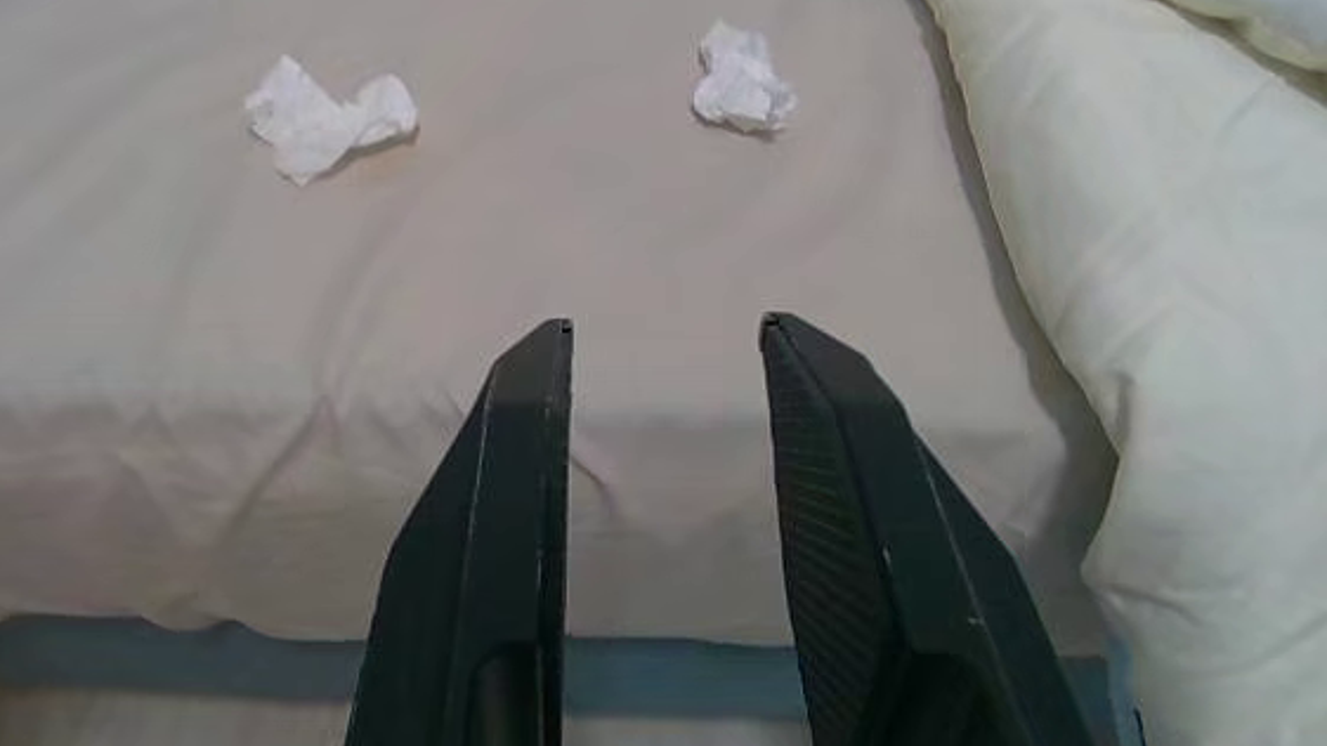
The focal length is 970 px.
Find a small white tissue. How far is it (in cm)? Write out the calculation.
Location: (742, 95)
Opposite edges: (705, 69), (794, 93)
Size in pixels = √((794 - 705)² + (93 - 69)²) = 92 px
True size ≈ 3.9 cm
Depth = focal length · true size / size in pixels = 970 · 3.9 / 92 = 41.1 cm
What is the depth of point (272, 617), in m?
0.428
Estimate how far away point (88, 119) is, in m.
0.419
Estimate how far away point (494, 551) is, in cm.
7.2
